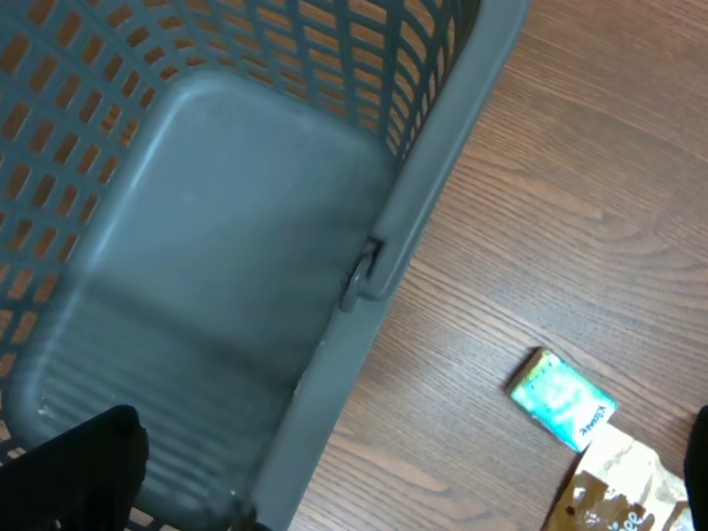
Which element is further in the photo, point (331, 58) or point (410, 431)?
point (410, 431)

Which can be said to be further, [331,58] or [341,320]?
[331,58]

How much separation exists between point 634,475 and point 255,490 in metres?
0.355

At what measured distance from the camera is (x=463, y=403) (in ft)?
1.367

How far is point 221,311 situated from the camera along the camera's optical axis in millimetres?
425

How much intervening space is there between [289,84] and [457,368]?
0.286m

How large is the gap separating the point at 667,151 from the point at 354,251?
1.006 feet

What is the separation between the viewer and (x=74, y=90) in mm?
361

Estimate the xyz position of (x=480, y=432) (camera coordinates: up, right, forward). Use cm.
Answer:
(-14.7, 11.1, 41.2)

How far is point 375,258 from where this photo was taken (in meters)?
0.157

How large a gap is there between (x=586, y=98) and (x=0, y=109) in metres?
0.461

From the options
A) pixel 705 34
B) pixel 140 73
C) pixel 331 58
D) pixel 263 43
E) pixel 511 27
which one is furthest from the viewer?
pixel 705 34

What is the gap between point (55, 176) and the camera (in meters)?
0.373

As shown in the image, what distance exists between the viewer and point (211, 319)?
0.425 m

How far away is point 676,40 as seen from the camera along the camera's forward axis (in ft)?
1.433

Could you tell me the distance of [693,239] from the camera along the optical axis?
1.357ft

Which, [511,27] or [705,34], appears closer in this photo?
[511,27]

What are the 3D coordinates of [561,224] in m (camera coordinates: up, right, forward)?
(0.037, 0.190, 0.427)

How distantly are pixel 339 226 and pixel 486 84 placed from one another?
270mm

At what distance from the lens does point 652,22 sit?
44.1cm

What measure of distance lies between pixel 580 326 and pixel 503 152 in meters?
0.174

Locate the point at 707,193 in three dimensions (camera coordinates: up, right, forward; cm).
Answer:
(6.6, 32.6, 41.7)

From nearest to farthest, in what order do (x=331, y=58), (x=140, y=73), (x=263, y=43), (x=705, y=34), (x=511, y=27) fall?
(x=511, y=27) < (x=331, y=58) < (x=263, y=43) < (x=140, y=73) < (x=705, y=34)
